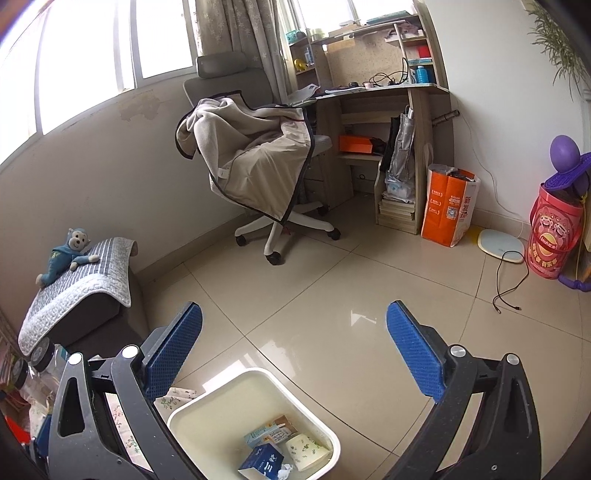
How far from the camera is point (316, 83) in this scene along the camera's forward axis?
1275 mm

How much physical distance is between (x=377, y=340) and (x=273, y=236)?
0.666m

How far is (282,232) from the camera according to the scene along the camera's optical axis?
129.5cm

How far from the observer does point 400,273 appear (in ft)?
2.704

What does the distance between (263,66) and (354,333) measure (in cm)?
144.0

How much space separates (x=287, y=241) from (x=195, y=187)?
0.614 m

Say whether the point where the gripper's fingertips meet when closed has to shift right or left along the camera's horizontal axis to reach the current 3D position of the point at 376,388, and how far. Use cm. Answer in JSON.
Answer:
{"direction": "right", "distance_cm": 20.9}

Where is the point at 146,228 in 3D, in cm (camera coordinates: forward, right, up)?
(105.7, -82.3, 7.0)

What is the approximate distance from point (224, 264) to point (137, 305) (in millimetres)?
497

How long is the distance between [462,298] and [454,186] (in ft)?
1.448

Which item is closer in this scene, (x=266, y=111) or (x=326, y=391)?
(x=326, y=391)

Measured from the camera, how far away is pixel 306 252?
1080 mm

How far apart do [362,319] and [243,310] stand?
43.8 centimetres

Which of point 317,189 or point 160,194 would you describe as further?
point 317,189

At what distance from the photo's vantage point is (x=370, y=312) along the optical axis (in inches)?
27.80

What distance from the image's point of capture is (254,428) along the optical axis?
1.243 feet

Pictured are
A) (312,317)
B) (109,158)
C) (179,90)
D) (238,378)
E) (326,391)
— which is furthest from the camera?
(179,90)

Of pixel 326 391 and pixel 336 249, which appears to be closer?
pixel 326 391

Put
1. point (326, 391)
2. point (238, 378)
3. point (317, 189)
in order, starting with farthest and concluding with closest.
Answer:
point (317, 189)
point (326, 391)
point (238, 378)

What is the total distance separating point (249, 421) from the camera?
14.13 inches

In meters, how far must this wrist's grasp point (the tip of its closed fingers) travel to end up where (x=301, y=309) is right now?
0.685

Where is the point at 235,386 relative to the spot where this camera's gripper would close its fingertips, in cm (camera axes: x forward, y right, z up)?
(19.0, -10.3, -20.8)

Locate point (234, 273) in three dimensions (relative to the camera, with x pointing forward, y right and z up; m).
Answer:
(1.050, -0.291, -0.150)

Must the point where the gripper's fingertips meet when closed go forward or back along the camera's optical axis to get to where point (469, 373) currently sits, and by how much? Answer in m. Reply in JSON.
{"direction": "back", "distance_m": 0.080}

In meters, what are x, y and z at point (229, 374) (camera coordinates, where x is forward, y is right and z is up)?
(0.593, -0.203, -0.408)

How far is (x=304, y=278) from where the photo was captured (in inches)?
36.35

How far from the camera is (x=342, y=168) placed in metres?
1.413
